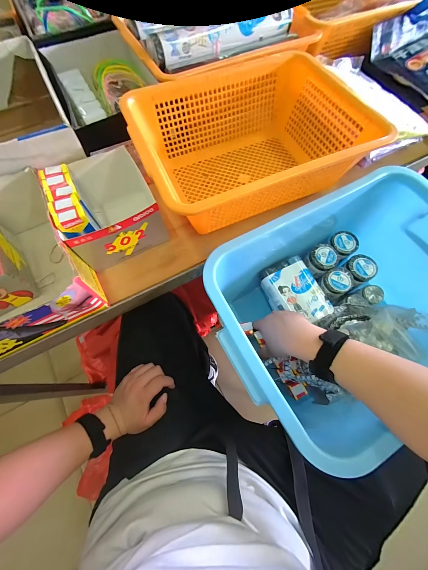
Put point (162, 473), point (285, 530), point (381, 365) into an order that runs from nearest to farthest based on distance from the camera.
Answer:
point (381, 365), point (285, 530), point (162, 473)

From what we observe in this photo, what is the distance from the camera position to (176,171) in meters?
0.484

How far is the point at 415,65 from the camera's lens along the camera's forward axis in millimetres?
529

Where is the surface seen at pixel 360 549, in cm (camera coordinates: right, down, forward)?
(22.8, 41.4, 36.2)

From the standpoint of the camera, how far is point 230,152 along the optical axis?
1.660 ft

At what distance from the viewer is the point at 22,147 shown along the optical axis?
0.325 metres

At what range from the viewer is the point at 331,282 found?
505 mm

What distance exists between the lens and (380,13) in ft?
1.688

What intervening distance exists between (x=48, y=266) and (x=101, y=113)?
0.336 meters

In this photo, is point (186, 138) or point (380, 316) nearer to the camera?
point (380, 316)

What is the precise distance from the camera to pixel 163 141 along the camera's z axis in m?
0.454

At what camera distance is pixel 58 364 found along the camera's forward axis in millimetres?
1012

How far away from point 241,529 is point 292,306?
0.347 metres

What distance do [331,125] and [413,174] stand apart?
7.09 inches

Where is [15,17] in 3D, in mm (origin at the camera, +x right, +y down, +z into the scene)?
(-439, -591, 512)

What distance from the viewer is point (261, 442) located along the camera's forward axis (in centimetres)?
42.6

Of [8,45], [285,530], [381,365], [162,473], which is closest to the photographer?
[381,365]

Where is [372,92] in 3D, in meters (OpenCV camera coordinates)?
(0.314, -0.382, 0.461)

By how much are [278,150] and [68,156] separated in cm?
41.1

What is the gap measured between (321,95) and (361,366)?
46.9 cm

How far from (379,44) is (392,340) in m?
0.686

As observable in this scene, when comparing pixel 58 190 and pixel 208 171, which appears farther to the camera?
pixel 208 171
